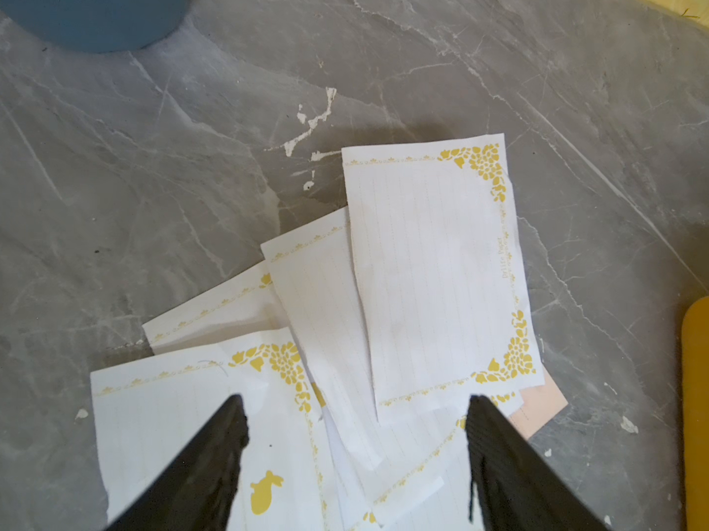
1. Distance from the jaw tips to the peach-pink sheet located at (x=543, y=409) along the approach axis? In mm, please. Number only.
68
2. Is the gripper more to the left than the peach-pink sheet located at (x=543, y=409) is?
yes
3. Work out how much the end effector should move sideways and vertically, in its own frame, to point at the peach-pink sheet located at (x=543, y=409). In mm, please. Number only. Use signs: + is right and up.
(115, -94)
